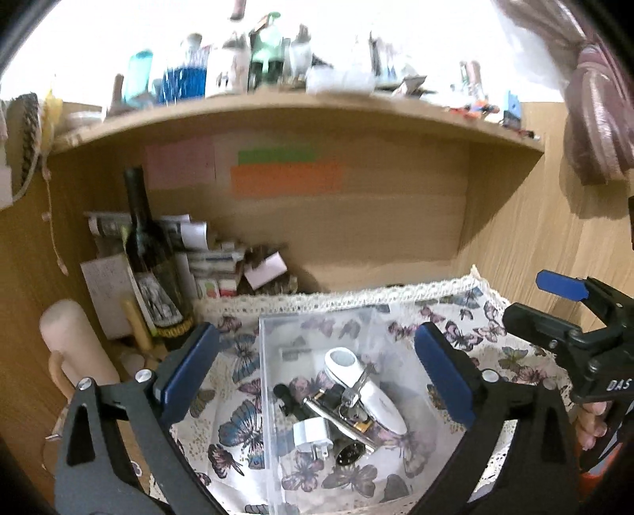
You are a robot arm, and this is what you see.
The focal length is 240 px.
(1) For this image, is the spot at pixel column 216, row 276 less than 79cm away from the camera?
Solution: Yes
(2) Tell me the distance from the camera to the spot at pixel column 392, row 128.
Solution: About 37.0cm
(3) Of the two, the spot at pixel column 216, row 164 and the spot at pixel column 324, row 245, which one is farther back?
Solution: The spot at pixel column 324, row 245
